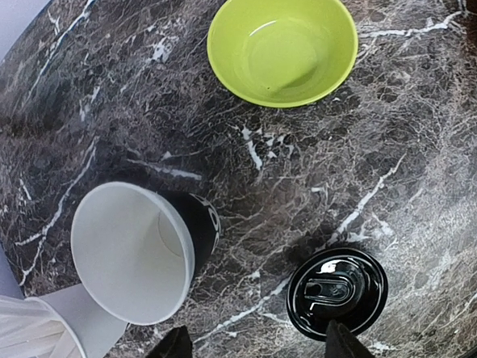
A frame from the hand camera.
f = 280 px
Input: After rotating the photo 90 degrees counterclockwise, is the black lid higher or lower than the cup?
A. lower
B. higher
Output: B.
Input: If the cup got shoved away from the black lid, would it move to the right from the camera's view?
A. yes
B. no
Output: B.
Input: If you crop this photo from the bottom edge upward, is the black lid the last of the two to be cut away, compared with the cup?
A. yes
B. no
Output: B.
Input: With image rows numbered from the top starting at zero, is the row number of the black lid smaller than that of the cup?
A. no
B. yes
Output: A.
